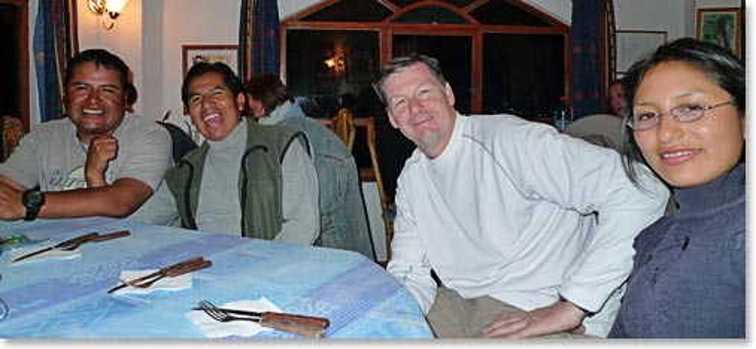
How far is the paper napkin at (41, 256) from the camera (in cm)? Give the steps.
Edge pixels: (10, 257), (80, 250)
Actual size ~ 11.7 cm
Size in pixels = sqrt((80 - 10)**2 + (257 - 250)**2) = 70 px
Focal length ~ 600 px
Distance = focal length * actual size / size in pixels = 600 * 11.7 / 70 = 100.3 cm
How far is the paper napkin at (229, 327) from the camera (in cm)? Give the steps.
Edge pixels: (192, 322), (281, 309)
Actual size ~ 10.5 cm
Size in pixels = sqrt((281 - 192)**2 + (322 - 309)**2) = 90 px
Distance = focal length * actual size / size in pixels = 600 * 10.5 / 90 = 70.0 cm
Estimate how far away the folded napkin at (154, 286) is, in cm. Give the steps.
Edge pixels: (117, 282), (192, 280)
Actual size ~ 10.6 cm
Size in pixels = sqrt((192 - 117)**2 + (282 - 280)**2) = 75 px
Distance = focal length * actual size / size in pixels = 600 * 10.6 / 75 = 84.8 cm
